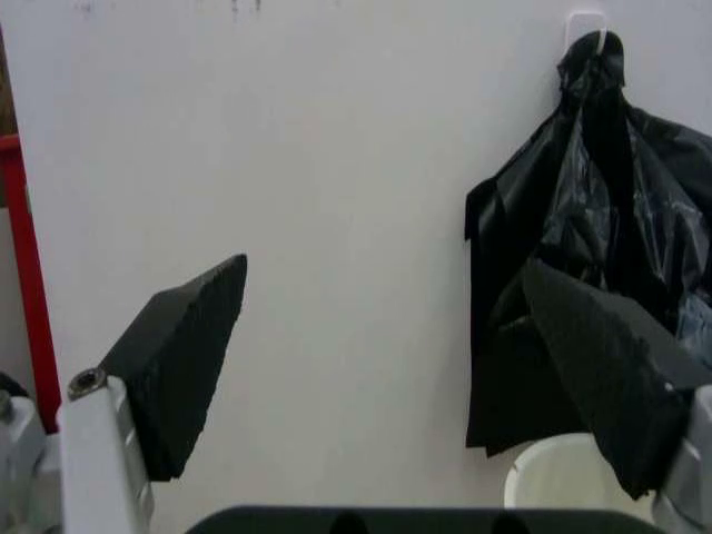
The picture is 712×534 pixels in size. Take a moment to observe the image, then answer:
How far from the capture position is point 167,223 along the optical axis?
1.650 ft

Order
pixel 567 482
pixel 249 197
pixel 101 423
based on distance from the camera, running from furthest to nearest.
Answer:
pixel 249 197 > pixel 567 482 > pixel 101 423

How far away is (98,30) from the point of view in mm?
466

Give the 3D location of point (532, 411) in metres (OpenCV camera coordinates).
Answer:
(0.243, 0.144, 0.496)

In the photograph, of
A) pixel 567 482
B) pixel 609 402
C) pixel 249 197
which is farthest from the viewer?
pixel 249 197

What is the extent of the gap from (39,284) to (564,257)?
32.39 inches

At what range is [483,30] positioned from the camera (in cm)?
47.6

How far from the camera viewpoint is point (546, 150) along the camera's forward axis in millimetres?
457

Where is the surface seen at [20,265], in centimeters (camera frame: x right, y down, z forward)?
(-57.6, -0.8, 61.4)

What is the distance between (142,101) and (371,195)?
0.321 meters

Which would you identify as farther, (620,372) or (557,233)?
(557,233)

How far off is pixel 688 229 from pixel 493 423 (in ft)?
0.922

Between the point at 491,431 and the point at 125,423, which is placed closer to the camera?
the point at 125,423

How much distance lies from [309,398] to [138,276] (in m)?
0.280

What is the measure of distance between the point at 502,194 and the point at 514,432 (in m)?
0.248

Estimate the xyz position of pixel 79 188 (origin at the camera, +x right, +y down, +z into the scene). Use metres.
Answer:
(-0.382, -0.086, 0.494)

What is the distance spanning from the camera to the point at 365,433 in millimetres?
552

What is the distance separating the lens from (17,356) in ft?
2.259

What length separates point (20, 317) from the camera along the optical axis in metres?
0.685

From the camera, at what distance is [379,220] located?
50.8cm

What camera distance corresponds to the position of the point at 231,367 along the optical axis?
1.748 ft

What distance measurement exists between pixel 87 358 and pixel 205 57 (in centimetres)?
37.0
